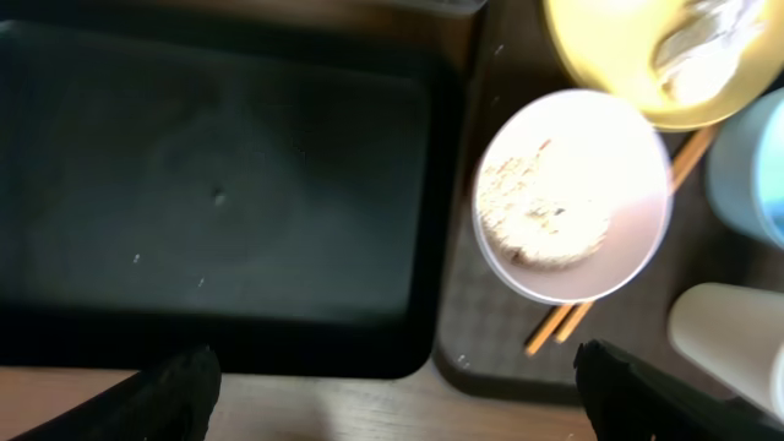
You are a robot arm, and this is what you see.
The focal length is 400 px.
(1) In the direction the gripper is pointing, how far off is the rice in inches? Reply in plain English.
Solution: 6.7 inches forward.
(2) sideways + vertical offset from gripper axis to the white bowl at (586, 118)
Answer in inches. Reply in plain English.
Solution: The gripper should go 4.4 inches right and 1.0 inches up.
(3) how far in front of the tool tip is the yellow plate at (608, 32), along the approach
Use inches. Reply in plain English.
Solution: The yellow plate is 8.6 inches ahead.
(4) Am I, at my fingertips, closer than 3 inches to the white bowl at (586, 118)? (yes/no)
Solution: No
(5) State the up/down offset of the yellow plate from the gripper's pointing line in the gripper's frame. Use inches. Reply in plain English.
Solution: About 2.7 inches up.
